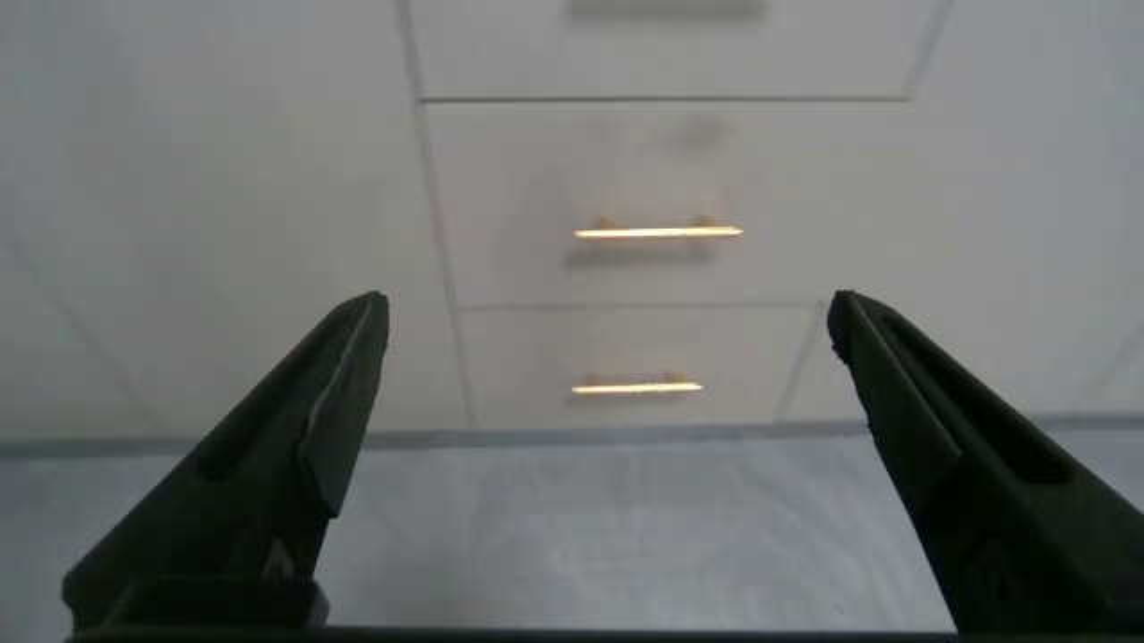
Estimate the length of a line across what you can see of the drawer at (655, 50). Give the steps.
Real size: about 39.4 cm
Opposite edges: (419, 50), (926, 50)
Size in the image = 926 - 419 = 507 px
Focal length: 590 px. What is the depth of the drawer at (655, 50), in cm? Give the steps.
Depth = focal length * real size / size in the image = 590 * 39.4 / 507 = 45.9 cm
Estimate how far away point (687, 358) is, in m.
0.694
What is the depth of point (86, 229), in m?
0.526
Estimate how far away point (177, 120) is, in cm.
46.2
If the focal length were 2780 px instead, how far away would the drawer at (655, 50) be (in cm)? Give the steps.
Depth = focal length * real size / size in the image = 2780 * 39.4 / 507 = 216.0 cm
